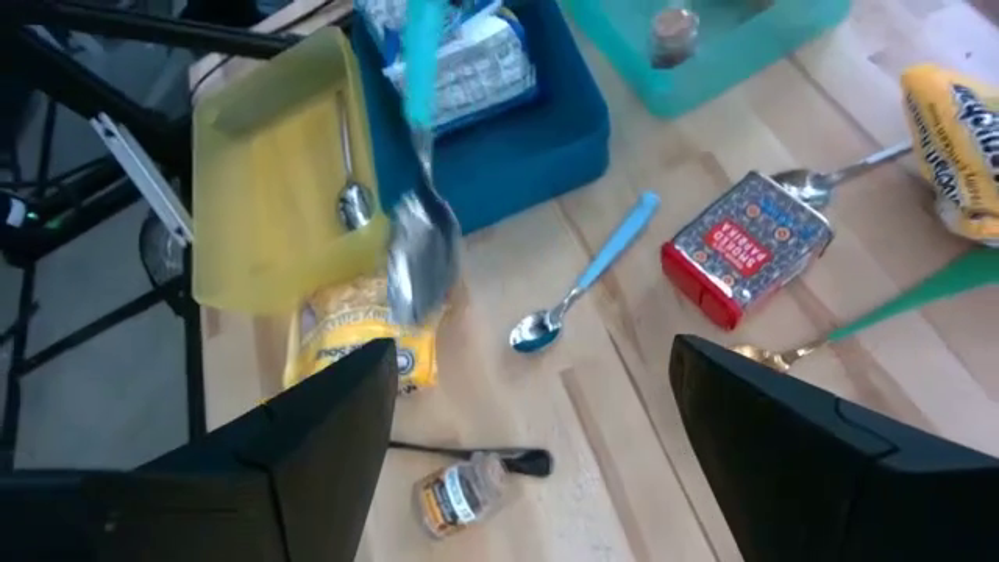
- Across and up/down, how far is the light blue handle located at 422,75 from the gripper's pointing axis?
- 1.6 inches to the left, 2.4 inches up.
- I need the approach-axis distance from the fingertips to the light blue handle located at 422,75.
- 4.7 inches.
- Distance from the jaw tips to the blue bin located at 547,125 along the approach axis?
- 14.7 inches.
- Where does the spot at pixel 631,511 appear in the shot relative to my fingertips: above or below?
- Below.
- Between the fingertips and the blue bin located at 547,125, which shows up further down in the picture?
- The fingertips.
